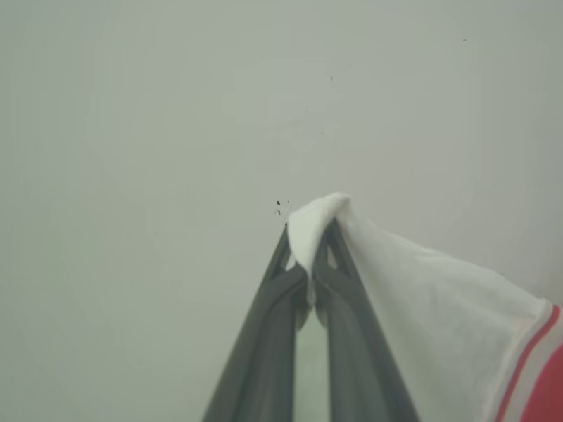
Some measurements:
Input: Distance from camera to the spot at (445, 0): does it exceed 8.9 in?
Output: yes
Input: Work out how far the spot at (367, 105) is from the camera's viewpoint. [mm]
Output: About 394 mm from the camera.
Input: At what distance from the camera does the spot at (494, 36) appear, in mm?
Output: Approximately 420 mm.
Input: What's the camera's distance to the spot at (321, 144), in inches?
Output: About 15.2 in from the camera.
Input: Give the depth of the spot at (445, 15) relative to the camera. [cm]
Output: That's 41.6 cm.
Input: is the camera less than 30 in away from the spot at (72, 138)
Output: yes
